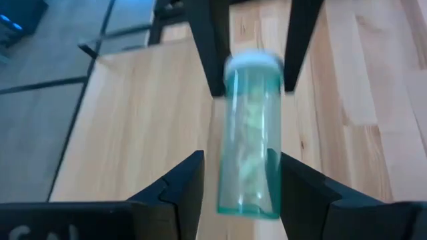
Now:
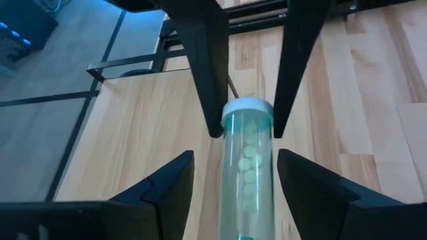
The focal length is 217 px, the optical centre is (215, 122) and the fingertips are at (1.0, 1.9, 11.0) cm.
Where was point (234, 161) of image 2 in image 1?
[237, 123]
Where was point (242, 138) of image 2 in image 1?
[247, 98]
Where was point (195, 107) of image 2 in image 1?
[193, 83]
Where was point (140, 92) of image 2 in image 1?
[136, 67]
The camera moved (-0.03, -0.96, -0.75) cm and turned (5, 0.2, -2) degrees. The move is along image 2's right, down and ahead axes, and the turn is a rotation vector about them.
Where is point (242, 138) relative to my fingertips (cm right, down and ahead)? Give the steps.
In image 1: (247, 98)
Lens distortion: small
Without the rotation = (247, 98) rotated by (-5, -0.2, 2) degrees = (247, 118)
Shift in y = 118 - 138 = -20 px
Pixels from centre = 118 - 122 = -4 px
Depth = (focal length * move down - pixels from centre * move ahead) / shift = (217 * (-0.96) - (-4) * (-0.75)) / (-20) = (-208.32 - 3) / (-20) = -211.32 / (-20) = 10.6 cm
Right of the camera = (x - centre x) * depth / focal length = (242 - 215) * 10.6 / 217 = 1.3 cm
Down from the camera = (y - centre y) * depth / focal length = (138 - 122) * 10.6 / 217 = 0.8 cm
Offset = (right, down, depth) - fingertips = (1.3, 0.8, 10.6) - (1.0, 1.9, 11.0) = (0.3, -1.1, -0.4) cm
Between the fingers? maybe
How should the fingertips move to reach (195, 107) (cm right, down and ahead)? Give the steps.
In image 1: (193, 83)
Lens distortion: small
Without the rotation = (193, 83) rotated by (-5, -0.2, 2) degrees = (194, 102)
Shift in y = 102 - 107 = -5 px, too small to triangulate
Depth by eye ≈ 26.3 cm
Right of the camera = (x - centre x) * depth / focal length = (195 - 215) * 26.3 / 217 = -2.4 cm
Down from the camera = (y - centre y) * depth / focal length = (107 - 122) * 26.3 / 217 = -1.8 cm
Offset = (right, down, depth) - fingertips = (-2.4, -1.8, 26.3) - (1.0, 1.9, 11.0) = (-3.4, -3.7, 15.3) cm
Between the fingers? no
